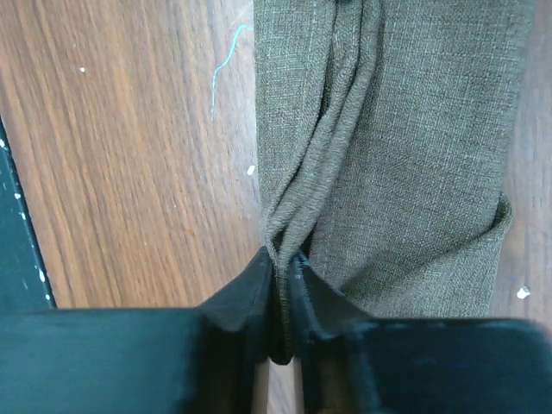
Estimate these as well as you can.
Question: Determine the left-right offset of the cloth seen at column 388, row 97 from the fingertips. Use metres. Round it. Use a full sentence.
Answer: The off-center distance of the cloth seen at column 388, row 97 from the gripper centerline is 0.04 metres right.

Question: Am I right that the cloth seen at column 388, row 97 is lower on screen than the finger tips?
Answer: No.

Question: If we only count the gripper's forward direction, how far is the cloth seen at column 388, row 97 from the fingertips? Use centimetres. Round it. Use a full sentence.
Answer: For the fingertips to be even with the cloth seen at column 388, row 97, the arm must advance 4 centimetres.

